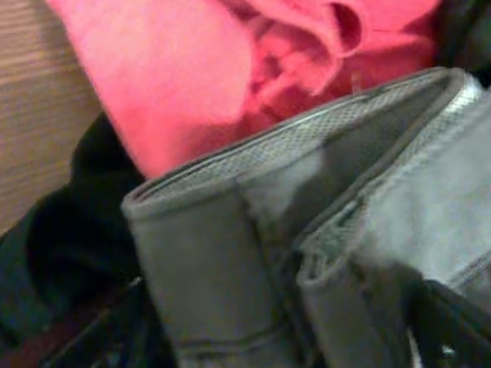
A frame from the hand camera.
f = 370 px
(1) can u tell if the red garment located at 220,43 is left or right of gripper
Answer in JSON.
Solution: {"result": "left"}
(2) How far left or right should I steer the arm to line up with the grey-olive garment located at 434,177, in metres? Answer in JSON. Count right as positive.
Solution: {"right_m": 0.039}
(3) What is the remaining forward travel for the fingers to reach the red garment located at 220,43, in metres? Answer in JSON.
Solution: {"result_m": 0.049}
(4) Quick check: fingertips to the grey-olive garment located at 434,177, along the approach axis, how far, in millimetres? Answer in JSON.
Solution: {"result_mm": 11}
